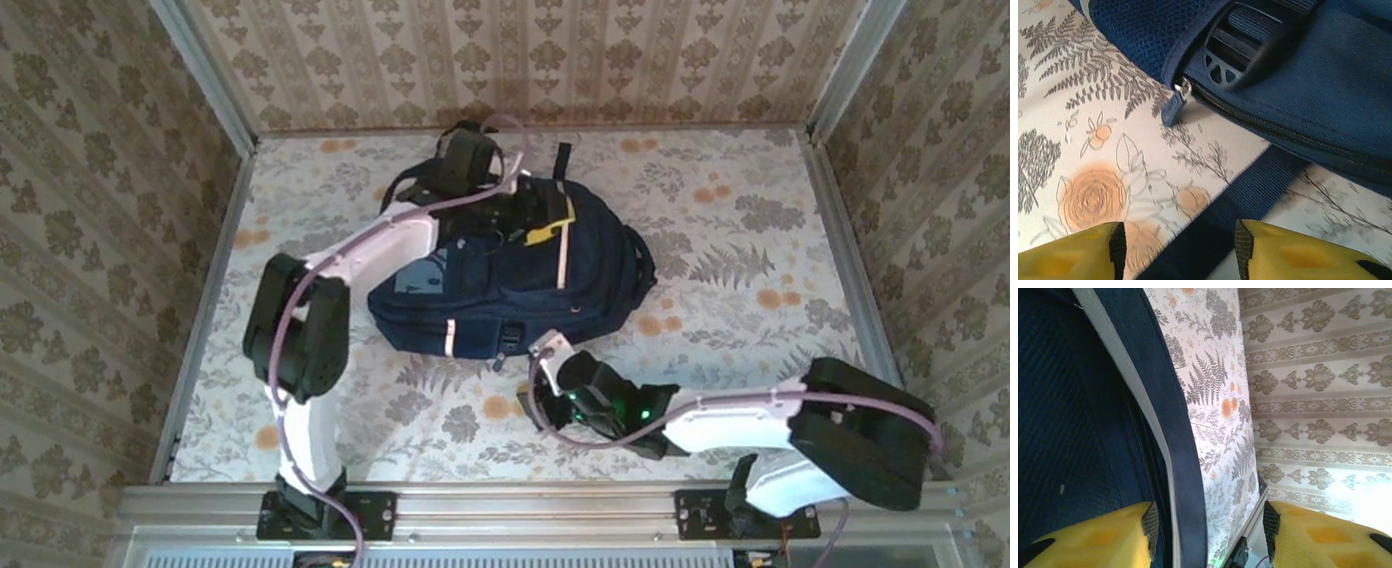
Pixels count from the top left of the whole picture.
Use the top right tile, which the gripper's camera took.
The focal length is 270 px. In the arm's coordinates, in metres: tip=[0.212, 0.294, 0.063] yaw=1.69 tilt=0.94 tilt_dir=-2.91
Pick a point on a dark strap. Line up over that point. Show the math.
Dark strap: at (1230, 221)
Spot straight below the gripper: (1194, 244)
Offset right in the image ≈ 0.018 m
Offset up in the image ≈ 0.010 m
Image right, in the arm's axes = (cos(yaw), sin(yaw)) = (cos(1.69), sin(1.69)) = (-0.119, 0.993)
Image up, in the arm's axes = (-sin(yaw), cos(yaw)) = (-0.993, -0.119)
Move = offset right × image right + offset up × image up = 0.018 × (-0.119, 0.993) + 0.010 × (-0.993, -0.119) = (-0.012, 0.017) m
Target = tip + move = (0.212, 0.294) + (-0.012, 0.017) = (0.200, 0.311) m
Length of the move = √((-0.012)² + 0.017²) = 0.021 m
Lined up before the move (within 0.02 m)? 0.021 ≥ 0.02, so no
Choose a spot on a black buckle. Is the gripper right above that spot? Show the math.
Black buckle: at (1244, 46)
Spot straight below the gripper: (1194, 244)
Offset right in the image ≈ 0.031 m
Offset up in the image ≈ 0.070 m
Image right, in the arm's axes = (cos(yaw), sin(yaw)) = (cos(1.69), sin(1.69)) = (-0.119, 0.993)
Image up, in the arm's axes = (-sin(yaw), cos(yaw)) = (-0.993, -0.119)
Move = offset right × image right + offset up × image up = 0.031 × (-0.119, 0.993) + 0.070 × (-0.993, -0.119) = (-0.073, 0.022) m
Target = tip + move = (0.212, 0.294) + (-0.073, 0.022) = (0.139, 0.316) m
Length of the move = √((-0.073)² + 0.022²) = 0.076 m
Lined up (within 0.02 m)? 0.076 ≥ 0.02, so no
